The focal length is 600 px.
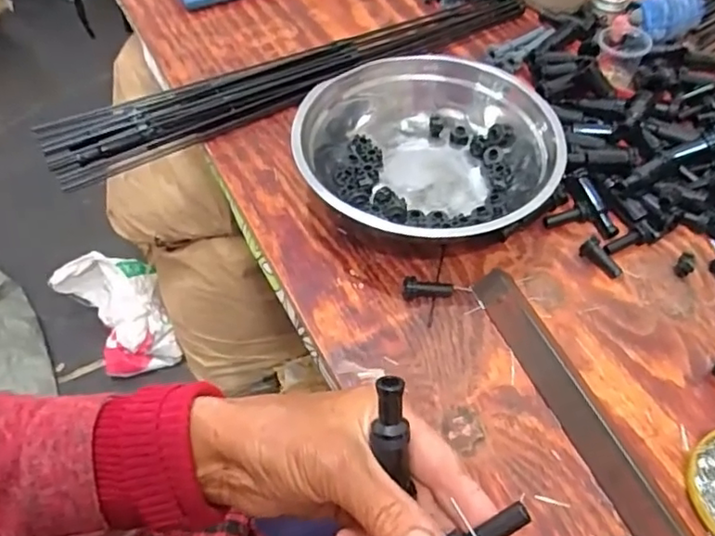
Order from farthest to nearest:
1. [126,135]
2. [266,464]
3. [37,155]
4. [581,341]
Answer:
[37,155] > [126,135] > [581,341] > [266,464]

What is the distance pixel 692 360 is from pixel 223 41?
0.563 meters

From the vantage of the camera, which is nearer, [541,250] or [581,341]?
[581,341]

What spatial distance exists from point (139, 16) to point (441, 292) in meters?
0.531

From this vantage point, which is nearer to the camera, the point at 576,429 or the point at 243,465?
the point at 243,465

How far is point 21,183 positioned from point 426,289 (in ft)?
4.659

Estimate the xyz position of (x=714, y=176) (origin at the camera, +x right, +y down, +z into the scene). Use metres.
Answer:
(0.317, -0.081, 0.513)

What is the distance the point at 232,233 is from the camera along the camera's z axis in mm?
943

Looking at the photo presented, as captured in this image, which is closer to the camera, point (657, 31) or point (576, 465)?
point (576, 465)

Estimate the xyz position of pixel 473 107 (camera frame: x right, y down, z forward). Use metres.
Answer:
(0.110, -0.152, 0.558)

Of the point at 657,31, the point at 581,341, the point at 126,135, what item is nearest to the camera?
the point at 581,341

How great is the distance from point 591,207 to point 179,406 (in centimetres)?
38.1

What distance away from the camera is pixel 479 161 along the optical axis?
0.563 meters

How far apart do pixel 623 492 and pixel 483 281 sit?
0.589ft

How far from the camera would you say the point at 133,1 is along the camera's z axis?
0.733 m

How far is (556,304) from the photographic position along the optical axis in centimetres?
46.4

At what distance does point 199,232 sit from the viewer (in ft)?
3.188

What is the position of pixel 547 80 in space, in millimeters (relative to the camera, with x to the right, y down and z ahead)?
(196, -193, 603)

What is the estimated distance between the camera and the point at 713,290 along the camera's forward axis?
18.53 inches

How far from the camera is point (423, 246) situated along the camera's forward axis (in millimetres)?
499

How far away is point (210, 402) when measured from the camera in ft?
0.984

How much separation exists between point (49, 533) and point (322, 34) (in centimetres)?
55.3

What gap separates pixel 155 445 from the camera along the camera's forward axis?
0.964 ft
